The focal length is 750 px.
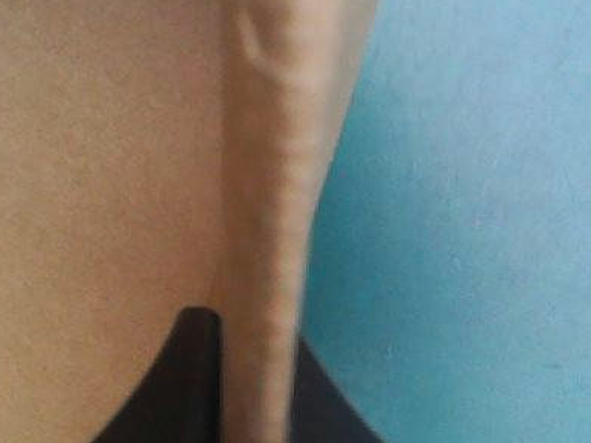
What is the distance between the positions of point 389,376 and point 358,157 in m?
0.081

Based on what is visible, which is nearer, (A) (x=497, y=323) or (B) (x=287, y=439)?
(B) (x=287, y=439)

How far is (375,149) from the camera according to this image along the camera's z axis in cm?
28.2

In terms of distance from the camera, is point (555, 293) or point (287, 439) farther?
point (555, 293)

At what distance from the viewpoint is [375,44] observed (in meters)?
0.281

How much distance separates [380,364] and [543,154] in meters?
0.095

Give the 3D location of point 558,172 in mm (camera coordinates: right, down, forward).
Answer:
(92, -18, 277)

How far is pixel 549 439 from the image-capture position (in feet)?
0.913

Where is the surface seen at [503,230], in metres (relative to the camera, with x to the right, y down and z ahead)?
(0.074, 0.003, 0.278)

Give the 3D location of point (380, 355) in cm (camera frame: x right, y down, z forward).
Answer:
(3.0, 4.8, 28.3)

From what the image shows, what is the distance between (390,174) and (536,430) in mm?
102

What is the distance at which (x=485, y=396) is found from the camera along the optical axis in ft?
0.917

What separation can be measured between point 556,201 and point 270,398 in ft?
0.686

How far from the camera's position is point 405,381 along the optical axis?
0.926 feet

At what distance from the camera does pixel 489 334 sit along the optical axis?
0.915 ft

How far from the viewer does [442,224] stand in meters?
0.280

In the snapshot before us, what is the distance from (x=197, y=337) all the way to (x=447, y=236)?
186 mm

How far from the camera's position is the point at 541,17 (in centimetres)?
27.7

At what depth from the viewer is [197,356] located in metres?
0.101

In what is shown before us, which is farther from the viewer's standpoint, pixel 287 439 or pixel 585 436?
pixel 585 436

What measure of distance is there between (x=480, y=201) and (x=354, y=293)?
5.6cm
